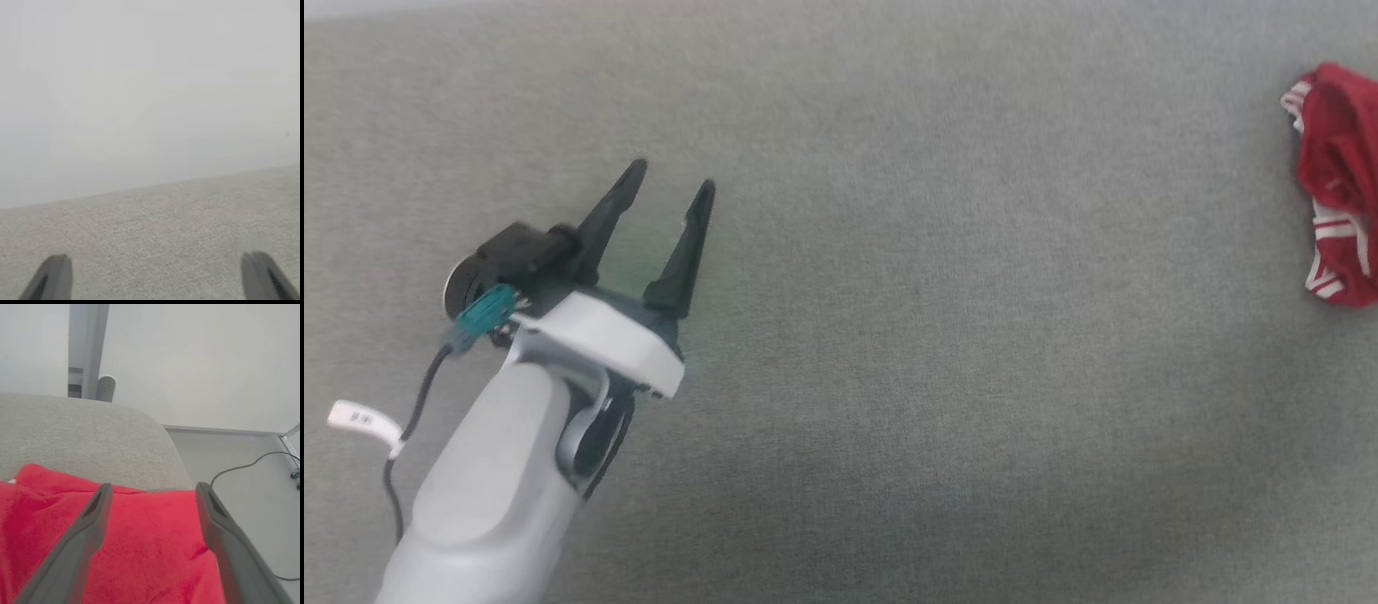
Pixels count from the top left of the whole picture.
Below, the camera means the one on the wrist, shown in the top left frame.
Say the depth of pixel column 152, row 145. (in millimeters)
Maybe 484 mm.
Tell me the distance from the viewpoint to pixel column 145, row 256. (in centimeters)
Estimated at 21.6 cm.
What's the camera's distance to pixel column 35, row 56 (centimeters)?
38.2 cm from the camera.
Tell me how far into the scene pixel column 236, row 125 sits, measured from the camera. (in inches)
20.9 in from the camera.
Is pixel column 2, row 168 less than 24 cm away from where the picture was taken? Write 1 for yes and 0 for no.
0
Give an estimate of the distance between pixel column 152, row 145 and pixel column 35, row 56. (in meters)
Roughly 0.164 m in a straight line.
